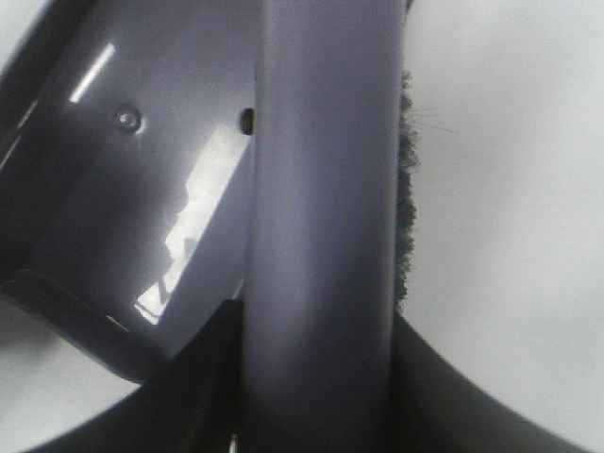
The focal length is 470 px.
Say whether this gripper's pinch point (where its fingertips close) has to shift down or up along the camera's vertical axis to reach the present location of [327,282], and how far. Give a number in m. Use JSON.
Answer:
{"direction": "up", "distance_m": 0.018}

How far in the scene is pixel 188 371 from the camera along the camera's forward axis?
0.270 ft

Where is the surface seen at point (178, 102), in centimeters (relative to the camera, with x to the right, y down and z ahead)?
(-4.3, -3.8, 16.5)

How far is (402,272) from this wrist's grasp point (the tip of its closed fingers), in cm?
6.4

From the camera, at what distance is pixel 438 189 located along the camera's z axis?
16.9cm

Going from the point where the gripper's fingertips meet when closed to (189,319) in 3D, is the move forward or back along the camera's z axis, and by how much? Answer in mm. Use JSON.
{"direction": "forward", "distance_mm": 55}

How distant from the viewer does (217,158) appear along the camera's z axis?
16.7cm

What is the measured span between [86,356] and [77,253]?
0.04m

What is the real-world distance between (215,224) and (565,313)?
131 mm

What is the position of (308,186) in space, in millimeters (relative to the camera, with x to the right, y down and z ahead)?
(1, -4, 87)

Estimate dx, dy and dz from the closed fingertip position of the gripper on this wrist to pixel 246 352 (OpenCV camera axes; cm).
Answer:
(-1.1, -0.3, -2.8)

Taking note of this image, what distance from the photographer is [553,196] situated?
169 millimetres

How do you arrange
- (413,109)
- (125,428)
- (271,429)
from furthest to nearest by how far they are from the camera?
(413,109), (271,429), (125,428)

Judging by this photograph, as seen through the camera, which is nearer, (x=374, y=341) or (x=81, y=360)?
(x=374, y=341)

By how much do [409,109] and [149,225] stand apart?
101 mm

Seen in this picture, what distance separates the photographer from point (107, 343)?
174 millimetres

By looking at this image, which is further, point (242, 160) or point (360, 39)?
point (242, 160)

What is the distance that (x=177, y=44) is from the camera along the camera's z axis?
0.535 feet

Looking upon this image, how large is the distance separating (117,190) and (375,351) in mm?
119

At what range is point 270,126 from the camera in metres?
0.09

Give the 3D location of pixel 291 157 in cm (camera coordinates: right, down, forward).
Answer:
(-0.2, -1.0, 8.9)

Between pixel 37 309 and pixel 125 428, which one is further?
pixel 37 309

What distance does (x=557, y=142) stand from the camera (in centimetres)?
16.7

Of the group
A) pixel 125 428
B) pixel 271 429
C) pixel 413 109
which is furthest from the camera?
pixel 413 109

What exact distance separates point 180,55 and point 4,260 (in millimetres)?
96

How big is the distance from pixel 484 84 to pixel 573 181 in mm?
47

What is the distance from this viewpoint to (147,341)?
0.18 m
